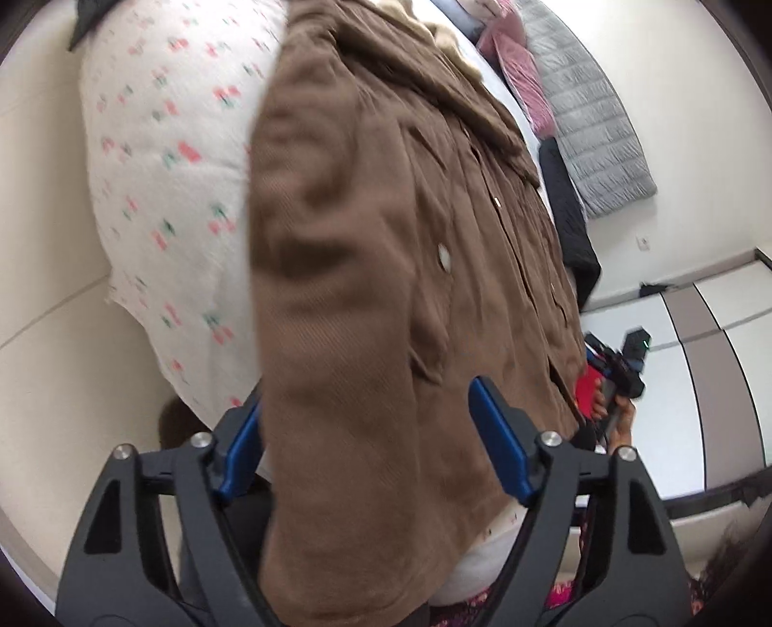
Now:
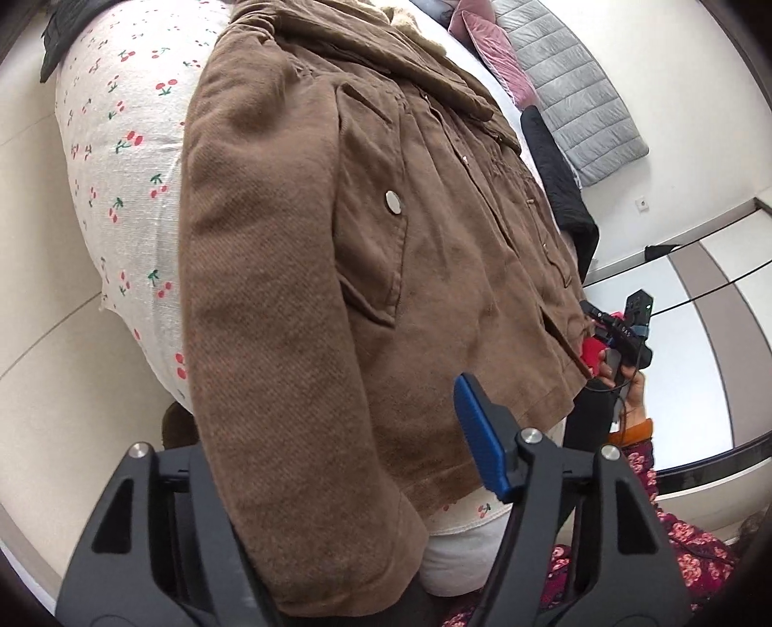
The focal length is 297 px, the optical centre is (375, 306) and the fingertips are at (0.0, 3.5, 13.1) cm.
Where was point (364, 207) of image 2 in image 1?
[425, 268]
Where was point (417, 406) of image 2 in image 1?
[457, 454]
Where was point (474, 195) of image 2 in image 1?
[503, 243]
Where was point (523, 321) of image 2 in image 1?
[533, 372]
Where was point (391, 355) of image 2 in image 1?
[439, 411]
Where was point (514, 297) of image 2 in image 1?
[528, 350]
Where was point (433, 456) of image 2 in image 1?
[466, 495]
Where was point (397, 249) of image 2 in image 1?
[446, 308]
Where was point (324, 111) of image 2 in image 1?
[398, 163]
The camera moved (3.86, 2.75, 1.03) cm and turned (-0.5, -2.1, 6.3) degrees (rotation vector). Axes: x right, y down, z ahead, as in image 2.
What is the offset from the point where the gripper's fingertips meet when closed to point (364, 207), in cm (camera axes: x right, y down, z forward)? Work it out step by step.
Same point in image 1: (425, 268)
Lens distortion: small
Corrected for the turn = (425, 268) rotated by (0.5, 2.1, -6.3) degrees = (432, 259)
Disparity in x = 432 − 364 = 68 px
Pixels from centre = 432 − 375 = 57 px
Depth = (focal length × move right − pixels from centre × move ahead) / disparity = (297 × 3.86 − 57 × 1.03) / 68 = (1146.42 − 58.71) / 68 = 1087.71 / 68 = 16.0 cm
Right of the camera ≈ -0.6 cm
Down from the camera ≈ -5.5 cm
From the fingertips = (right, down, depth) − fingertips = (-0.6, -5.5, 16.0) − (0.0, 3.5, 13.1) = (-0.6, -9.0, 2.9) cm
Between the fingers? no
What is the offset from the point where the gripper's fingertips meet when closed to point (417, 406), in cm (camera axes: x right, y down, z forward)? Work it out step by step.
Same point in image 1: (457, 454)
Lens distortion: too large to triangulate
Estimated depth ≈ 14.0 cm
Right of the camera ≈ 2.1 cm
Down from the camera ≈ 5.0 cm
From the fingertips = (right, down, depth) − fingertips = (2.1, 5.0, 14.0) − (0.0, 3.5, 13.1) = (2.1, 1.5, 0.9) cm
Between the fingers? maybe
